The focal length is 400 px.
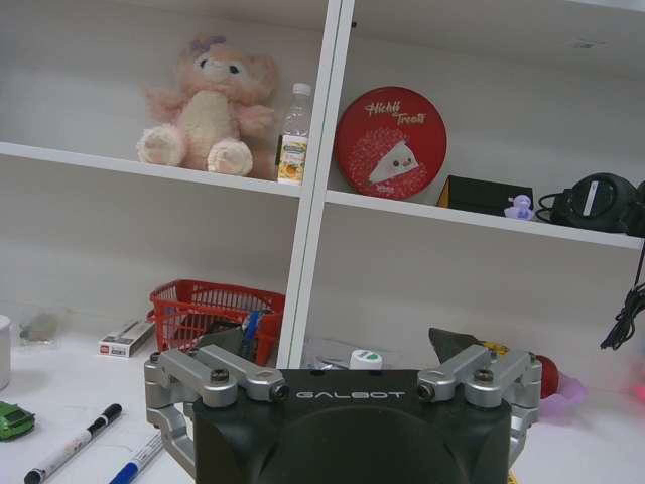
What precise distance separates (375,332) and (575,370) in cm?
46.4

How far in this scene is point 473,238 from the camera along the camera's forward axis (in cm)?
85.3

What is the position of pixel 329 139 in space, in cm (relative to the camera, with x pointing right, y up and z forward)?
(1.7, 16.0, 59.8)

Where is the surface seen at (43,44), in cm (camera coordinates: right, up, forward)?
(-57.2, 41.8, 81.7)

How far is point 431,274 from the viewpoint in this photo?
864mm

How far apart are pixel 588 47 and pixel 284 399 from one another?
33.96 inches

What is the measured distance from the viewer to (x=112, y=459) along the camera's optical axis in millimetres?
449

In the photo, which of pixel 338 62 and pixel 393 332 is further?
pixel 393 332

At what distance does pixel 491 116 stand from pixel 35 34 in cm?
96.3

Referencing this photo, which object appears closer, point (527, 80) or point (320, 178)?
point (320, 178)

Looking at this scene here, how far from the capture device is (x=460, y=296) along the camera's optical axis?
0.87 meters

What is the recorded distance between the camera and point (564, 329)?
87.4cm

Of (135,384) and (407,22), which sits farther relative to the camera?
(407,22)

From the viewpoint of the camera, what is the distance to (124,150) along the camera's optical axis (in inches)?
33.03

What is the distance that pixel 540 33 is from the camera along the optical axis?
2.229ft

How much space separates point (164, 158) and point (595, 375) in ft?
3.31

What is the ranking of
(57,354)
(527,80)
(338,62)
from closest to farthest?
(338,62), (57,354), (527,80)

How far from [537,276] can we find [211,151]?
727 mm

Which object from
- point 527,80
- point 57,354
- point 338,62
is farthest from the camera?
point 527,80

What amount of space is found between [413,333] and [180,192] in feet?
1.96

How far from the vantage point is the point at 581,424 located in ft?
2.32

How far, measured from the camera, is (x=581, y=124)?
818 mm

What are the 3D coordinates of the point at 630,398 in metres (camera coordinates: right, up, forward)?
(0.682, -0.336, 0.855)
